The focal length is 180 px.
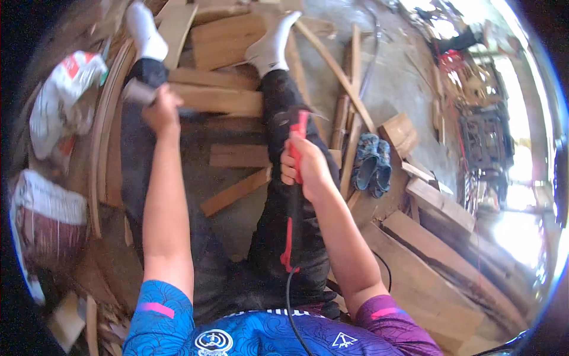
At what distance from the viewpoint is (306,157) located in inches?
12.02

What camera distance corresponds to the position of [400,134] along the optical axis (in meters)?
0.826

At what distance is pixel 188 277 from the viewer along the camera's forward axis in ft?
0.805

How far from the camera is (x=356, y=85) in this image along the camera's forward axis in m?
0.750

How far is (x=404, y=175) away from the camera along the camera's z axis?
37.70 inches

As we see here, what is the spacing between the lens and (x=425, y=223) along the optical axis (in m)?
0.798

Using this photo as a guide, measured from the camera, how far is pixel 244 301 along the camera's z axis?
30.2cm

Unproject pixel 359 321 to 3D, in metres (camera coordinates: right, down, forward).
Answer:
(0.116, 0.231, 0.220)

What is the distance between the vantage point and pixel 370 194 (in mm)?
825

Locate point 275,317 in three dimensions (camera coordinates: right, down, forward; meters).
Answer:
(-0.024, 0.235, 0.249)

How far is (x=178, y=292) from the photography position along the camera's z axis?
190 mm

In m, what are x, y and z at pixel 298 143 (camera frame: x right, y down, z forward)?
(0.015, -0.067, 0.319)

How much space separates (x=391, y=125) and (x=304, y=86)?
531 mm
